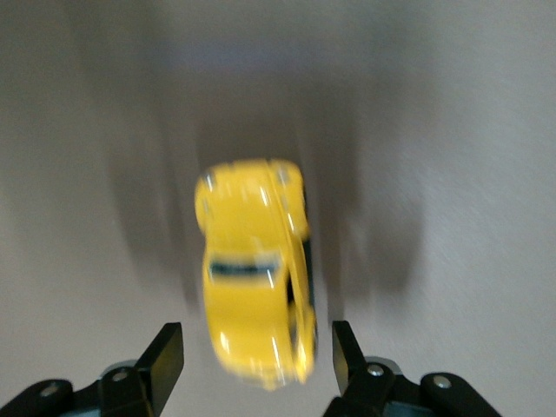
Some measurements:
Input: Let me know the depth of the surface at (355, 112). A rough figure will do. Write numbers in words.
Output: Fourteen centimetres.
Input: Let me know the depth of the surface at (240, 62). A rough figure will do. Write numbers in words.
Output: Fourteen centimetres.
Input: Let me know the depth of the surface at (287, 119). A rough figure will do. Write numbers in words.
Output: Fourteen centimetres.
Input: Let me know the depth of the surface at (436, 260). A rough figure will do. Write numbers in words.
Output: Fifteen centimetres.
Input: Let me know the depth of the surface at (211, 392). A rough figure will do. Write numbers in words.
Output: Nineteen centimetres.
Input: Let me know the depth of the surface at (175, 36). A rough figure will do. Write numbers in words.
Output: Fourteen centimetres.
